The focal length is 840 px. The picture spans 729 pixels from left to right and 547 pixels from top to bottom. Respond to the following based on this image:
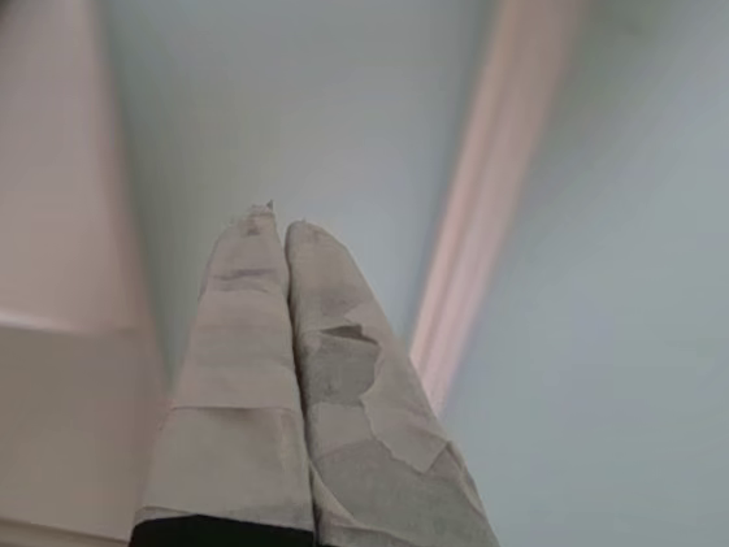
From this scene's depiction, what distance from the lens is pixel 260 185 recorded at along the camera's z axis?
1.210ft

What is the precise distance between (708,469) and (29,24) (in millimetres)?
692

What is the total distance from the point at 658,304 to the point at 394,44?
15.4cm

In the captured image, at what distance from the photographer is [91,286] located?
60.9 cm

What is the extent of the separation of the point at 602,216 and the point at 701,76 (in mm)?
63

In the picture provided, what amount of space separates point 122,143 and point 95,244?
297mm

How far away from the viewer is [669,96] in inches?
11.74

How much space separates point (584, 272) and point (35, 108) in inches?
21.49

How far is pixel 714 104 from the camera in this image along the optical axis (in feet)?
0.980

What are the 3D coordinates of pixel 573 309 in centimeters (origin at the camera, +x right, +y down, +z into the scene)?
(8.4, 1.5, 37.5)

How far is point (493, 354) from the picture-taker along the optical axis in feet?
1.334

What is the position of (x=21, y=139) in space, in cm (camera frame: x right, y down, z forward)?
(-29.9, -11.8, 69.6)

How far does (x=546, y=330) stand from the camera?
388 millimetres

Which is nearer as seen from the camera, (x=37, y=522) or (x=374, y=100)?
(x=374, y=100)

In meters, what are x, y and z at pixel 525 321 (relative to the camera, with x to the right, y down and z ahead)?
(0.067, 0.021, 0.385)

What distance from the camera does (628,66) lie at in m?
0.292

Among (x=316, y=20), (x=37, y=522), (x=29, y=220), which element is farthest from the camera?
(x=37, y=522)

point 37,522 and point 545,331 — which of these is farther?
point 37,522

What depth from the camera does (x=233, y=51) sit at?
319 mm

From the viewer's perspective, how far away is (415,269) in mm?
394

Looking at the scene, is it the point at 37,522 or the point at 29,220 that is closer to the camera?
the point at 29,220

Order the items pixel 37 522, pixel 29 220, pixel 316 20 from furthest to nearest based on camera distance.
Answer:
pixel 37 522 → pixel 29 220 → pixel 316 20

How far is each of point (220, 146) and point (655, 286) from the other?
0.184 m
